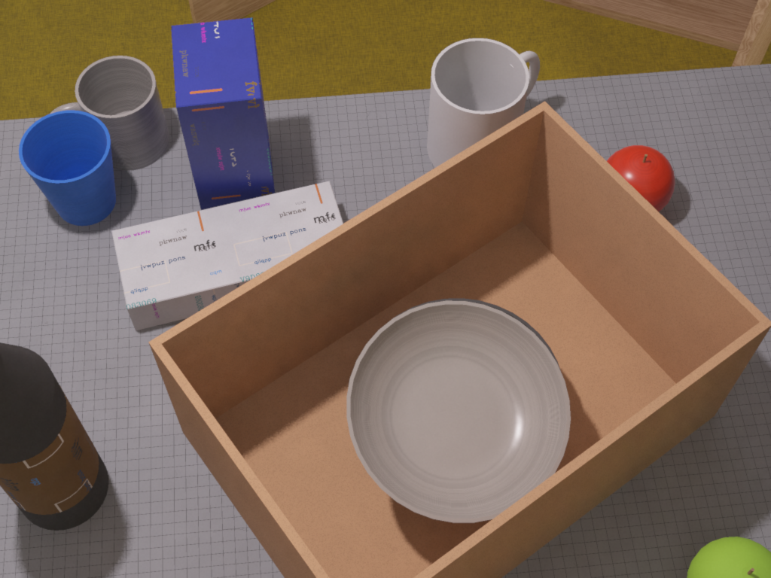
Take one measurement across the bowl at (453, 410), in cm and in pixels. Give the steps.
Real size: about 17.5 cm
Endpoints: (368, 473), (544, 344)
Size in pixels = sqrt((544 - 368)^2 + (473 - 344)^2) = 218 px
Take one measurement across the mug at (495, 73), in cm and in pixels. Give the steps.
Real size: about 11.5 cm
Endpoints: (429, 114), (532, 52)
Size in pixels = sqrt((532 - 429)^2 + (114 - 52)^2) = 120 px
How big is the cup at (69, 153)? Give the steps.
Real size: about 10.5 cm
Endpoints: (42, 117), (111, 209)
Size in pixels = sqrt((111 - 42)^2 + (209 - 117)^2) = 115 px
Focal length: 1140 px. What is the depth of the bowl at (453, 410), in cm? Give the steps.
Depth = focal length * real size / size in pixels = 1140 * 17.5 / 218 = 91.5 cm
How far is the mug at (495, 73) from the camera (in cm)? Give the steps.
Depth = focal length * real size / size in pixels = 1140 * 11.5 / 120 = 109.2 cm
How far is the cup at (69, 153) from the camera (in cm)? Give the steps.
Depth = focal length * real size / size in pixels = 1140 * 10.5 / 115 = 104.1 cm
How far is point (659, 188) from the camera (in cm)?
104.7
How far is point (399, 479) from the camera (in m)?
0.882
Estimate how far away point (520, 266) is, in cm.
106.4
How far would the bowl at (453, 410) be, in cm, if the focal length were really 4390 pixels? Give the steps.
Depth = focal length * real size / size in pixels = 4390 * 17.5 / 218 = 352.4 cm
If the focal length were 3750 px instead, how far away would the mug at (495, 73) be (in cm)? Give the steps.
Depth = focal length * real size / size in pixels = 3750 * 11.5 / 120 = 359.4 cm
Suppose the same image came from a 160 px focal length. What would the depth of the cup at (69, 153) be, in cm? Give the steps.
Depth = focal length * real size / size in pixels = 160 * 10.5 / 115 = 14.6 cm
